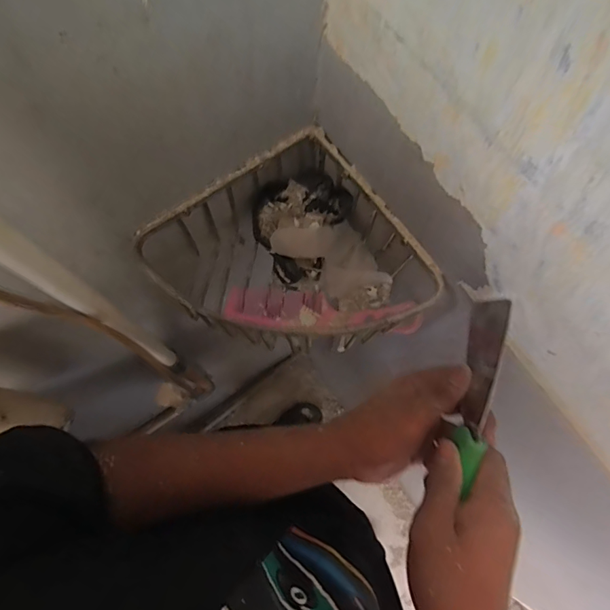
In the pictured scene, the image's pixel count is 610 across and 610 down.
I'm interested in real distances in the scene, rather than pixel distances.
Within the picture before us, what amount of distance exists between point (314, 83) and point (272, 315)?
214 mm

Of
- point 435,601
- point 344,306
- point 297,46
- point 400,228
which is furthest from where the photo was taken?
point 344,306

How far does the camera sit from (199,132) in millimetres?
336

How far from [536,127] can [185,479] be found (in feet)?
1.10

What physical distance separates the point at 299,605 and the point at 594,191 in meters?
0.30

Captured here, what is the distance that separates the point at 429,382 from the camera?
34.6cm

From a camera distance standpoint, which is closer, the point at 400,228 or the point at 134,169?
the point at 134,169

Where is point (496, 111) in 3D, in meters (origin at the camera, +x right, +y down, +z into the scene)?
(0.099, -0.100, 0.224)

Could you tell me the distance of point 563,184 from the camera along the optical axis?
0.704ft

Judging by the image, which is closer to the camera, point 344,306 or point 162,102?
point 162,102

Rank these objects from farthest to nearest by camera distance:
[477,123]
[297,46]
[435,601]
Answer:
[297,46] > [435,601] > [477,123]

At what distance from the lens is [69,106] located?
249 millimetres

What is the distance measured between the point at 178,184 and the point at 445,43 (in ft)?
0.75

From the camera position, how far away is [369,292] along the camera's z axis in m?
0.44

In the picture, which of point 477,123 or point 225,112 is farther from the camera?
point 225,112

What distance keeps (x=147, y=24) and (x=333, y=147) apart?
0.20 m

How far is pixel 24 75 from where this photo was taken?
0.730ft

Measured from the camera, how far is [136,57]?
0.816 feet

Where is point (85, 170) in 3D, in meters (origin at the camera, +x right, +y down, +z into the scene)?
(-0.148, -0.091, 0.294)

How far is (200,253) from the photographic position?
1.482 feet

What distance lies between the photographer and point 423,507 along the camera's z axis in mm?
296

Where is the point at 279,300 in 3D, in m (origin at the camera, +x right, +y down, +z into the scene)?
(-0.026, -0.005, 0.449)

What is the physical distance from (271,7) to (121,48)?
0.324 ft
